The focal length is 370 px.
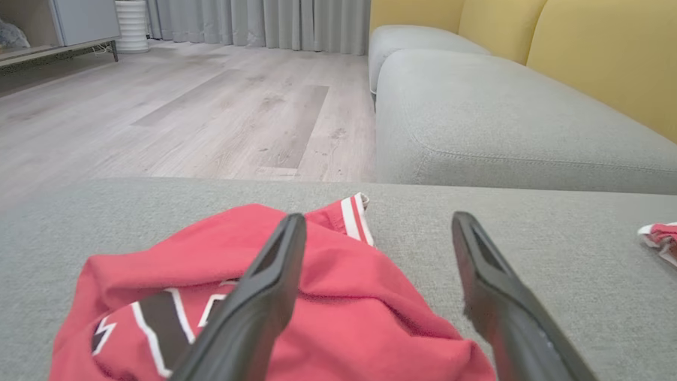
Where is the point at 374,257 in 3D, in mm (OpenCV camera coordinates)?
(18, 33, 183)

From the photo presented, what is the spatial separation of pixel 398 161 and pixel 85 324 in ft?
1.745

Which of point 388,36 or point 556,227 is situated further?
point 388,36

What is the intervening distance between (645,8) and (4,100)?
2.455m

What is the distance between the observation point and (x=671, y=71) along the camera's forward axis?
2.341 ft

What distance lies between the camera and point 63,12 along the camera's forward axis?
6.804 ft

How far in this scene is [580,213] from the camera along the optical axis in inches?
12.70

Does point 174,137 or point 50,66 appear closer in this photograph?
point 174,137

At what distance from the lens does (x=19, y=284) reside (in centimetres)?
24.7

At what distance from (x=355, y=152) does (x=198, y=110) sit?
81.5 centimetres

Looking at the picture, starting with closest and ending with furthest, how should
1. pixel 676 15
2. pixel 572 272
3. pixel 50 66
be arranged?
pixel 572 272 < pixel 676 15 < pixel 50 66

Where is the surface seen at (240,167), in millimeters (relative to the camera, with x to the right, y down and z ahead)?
(-318, -76, 1249)

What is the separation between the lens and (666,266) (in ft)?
0.802

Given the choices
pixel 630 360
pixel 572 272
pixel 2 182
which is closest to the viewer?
pixel 630 360

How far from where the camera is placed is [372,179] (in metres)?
1.194

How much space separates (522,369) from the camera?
0.196 feet

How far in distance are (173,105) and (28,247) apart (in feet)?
5.414

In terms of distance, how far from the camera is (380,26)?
8.889ft

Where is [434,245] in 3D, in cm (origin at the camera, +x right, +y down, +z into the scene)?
(7.2, 4.1, 26.9)

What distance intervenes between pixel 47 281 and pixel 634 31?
1.186 m

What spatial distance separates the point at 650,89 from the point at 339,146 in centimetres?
96.7

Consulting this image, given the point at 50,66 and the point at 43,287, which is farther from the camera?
the point at 50,66

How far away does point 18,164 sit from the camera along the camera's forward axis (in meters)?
1.213
